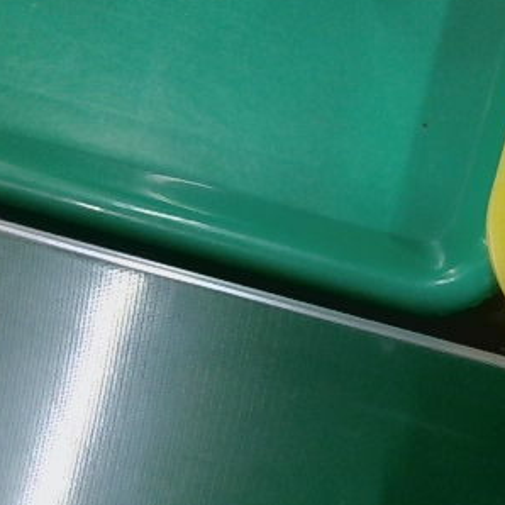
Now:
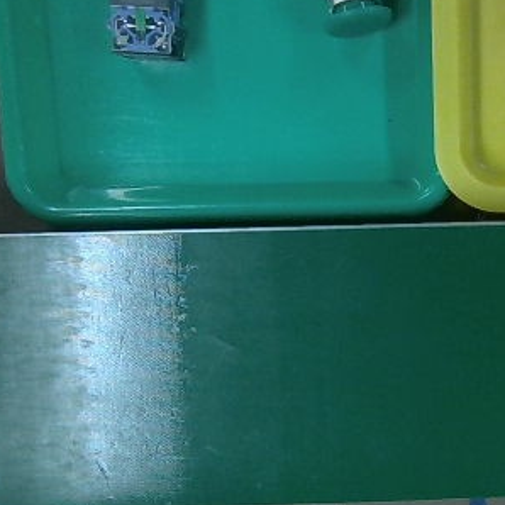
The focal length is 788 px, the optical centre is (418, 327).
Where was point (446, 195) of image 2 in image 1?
[489, 291]
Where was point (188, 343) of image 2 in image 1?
out of view
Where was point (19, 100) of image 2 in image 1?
out of view
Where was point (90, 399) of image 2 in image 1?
out of view
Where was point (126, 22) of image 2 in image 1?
out of view
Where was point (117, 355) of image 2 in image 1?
out of view
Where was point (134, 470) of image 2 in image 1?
out of view
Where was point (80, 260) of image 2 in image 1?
out of view
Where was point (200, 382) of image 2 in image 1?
out of view
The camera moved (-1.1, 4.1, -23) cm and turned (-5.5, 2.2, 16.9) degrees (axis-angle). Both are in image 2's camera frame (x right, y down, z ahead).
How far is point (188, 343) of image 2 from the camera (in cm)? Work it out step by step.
Match in image 1: out of view, so can't triangulate
Depth by eye ≈ 41.3 cm
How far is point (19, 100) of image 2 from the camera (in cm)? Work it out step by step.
Match in image 1: out of view, so can't triangulate
Depth by eye ≈ 43.7 cm
